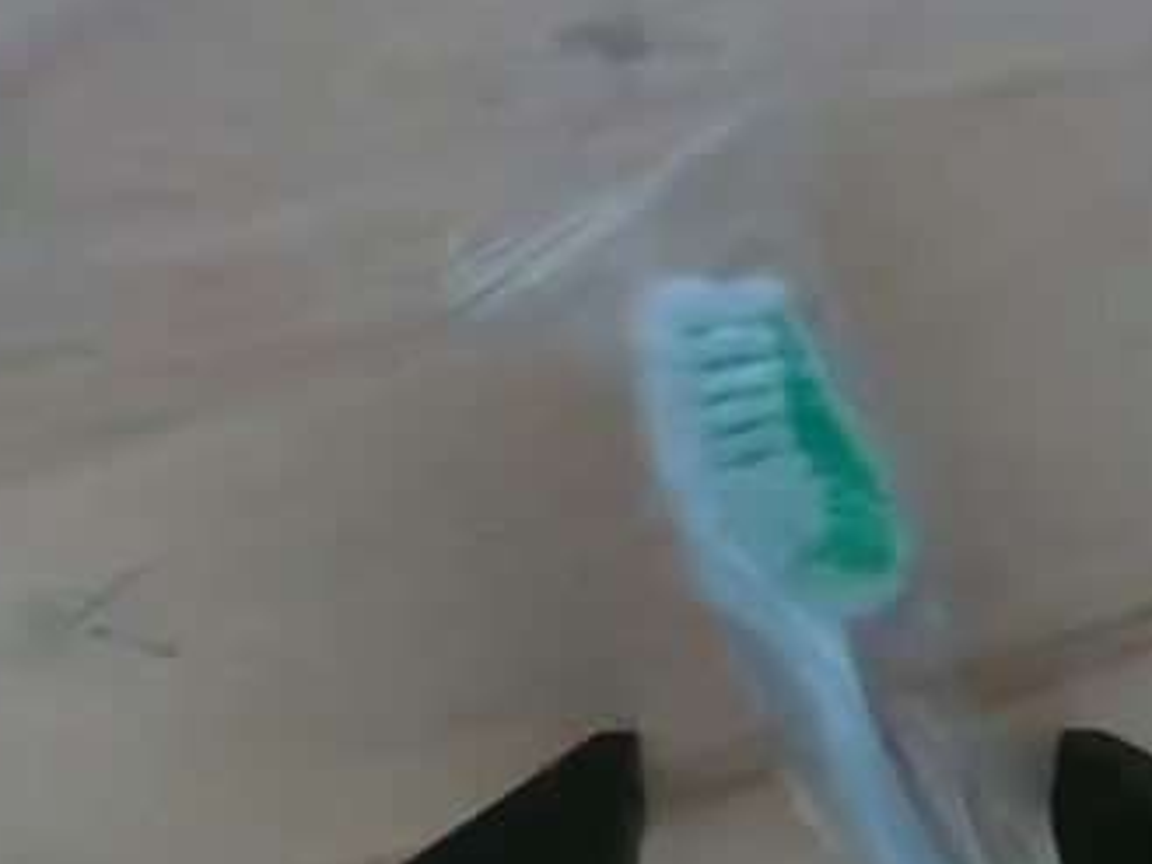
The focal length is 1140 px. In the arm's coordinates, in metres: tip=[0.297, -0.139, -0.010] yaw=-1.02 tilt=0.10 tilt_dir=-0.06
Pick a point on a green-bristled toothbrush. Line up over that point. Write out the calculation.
Green-bristled toothbrush: pixel (765, 449)
Going straight down, the gripper lands at: (836, 751)
Error right in the image ≈ -0.006 m
Error up in the image ≈ 0.030 m
Image right, in the arm's axes = (cos(yaw), sin(yaw)) = (cos(-1.02), sin(-1.02)) = (0.523, -0.852)
Image up, in the arm's axes = (-sin(yaw), cos(yaw)) = (0.852, 0.523)
Move = error right × image right + error up × image up = -0.006 × (0.523, -0.852) + 0.030 × (0.852, 0.523) = (0.022, 0.021) m
New position = tip + move = (0.297, -0.139) + (0.022, 0.021) = (0.319, -0.118) m
Distance to move = √(0.022² + 0.021²) = 0.030 m
Lined up to begin with (within 0.02 m)? 0.030 ≥ 0.02, so no
